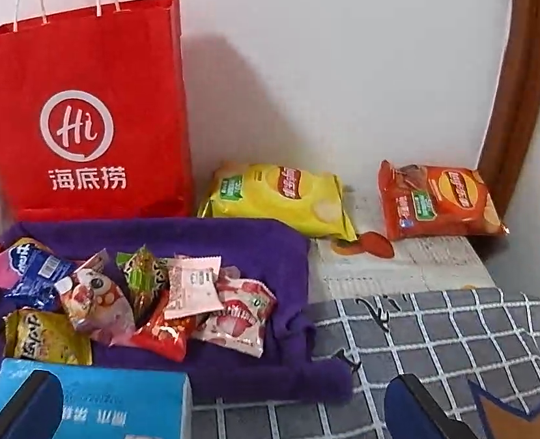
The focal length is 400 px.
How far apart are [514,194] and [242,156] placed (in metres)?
0.44

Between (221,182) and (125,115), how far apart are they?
0.15 meters

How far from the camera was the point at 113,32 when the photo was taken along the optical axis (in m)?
0.32

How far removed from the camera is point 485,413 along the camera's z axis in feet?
0.99

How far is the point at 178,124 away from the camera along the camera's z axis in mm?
387

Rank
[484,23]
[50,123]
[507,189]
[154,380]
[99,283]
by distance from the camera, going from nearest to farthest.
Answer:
[154,380] < [99,283] < [50,123] < [484,23] < [507,189]

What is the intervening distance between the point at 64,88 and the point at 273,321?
1.018ft

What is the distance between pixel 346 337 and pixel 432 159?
358 millimetres

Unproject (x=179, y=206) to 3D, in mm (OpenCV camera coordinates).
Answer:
(-102, -15, 450)

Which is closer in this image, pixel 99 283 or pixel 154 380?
pixel 154 380

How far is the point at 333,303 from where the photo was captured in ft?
1.31

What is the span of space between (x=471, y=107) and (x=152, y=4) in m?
0.47

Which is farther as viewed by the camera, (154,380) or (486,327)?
(486,327)

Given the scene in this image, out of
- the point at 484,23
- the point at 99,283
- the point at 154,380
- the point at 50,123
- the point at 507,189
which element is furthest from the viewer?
the point at 507,189

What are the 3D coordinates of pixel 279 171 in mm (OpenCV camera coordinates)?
(12, -62, 523)

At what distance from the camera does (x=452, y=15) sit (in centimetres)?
47.0

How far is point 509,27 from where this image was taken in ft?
1.55

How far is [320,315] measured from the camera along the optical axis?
38.7 cm

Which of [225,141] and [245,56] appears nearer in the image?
[245,56]

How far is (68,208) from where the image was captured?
43.7 cm

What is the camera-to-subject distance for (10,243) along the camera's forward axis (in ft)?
1.32

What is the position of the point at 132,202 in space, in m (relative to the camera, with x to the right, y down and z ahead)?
(-0.155, -0.021, 0.437)

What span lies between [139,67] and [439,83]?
1.359 feet
